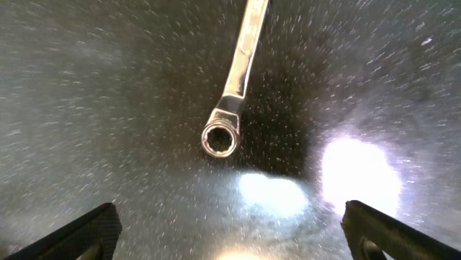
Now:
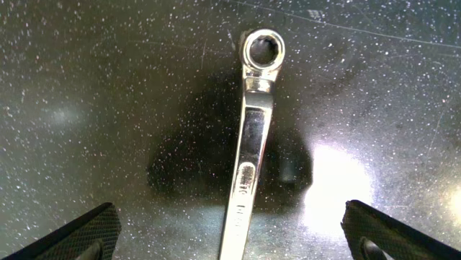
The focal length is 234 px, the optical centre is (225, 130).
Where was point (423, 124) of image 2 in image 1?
out of view
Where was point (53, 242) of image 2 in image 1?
on the gripper
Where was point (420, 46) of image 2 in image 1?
out of view
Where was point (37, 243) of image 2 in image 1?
on the gripper
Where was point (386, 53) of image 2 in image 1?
out of view
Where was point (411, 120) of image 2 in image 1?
out of view
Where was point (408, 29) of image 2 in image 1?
out of view
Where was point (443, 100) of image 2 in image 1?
out of view
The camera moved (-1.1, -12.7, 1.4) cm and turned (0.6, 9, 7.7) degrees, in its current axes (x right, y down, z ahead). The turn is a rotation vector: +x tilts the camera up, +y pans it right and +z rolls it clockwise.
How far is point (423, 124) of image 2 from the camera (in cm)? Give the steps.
Same point in image 1: out of view, so can't triangulate
Depth ≈ 11.3 cm
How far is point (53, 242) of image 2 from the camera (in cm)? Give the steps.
Same point in image 1: it moves with the camera, so can't triangulate
Depth ≈ 6.9 cm
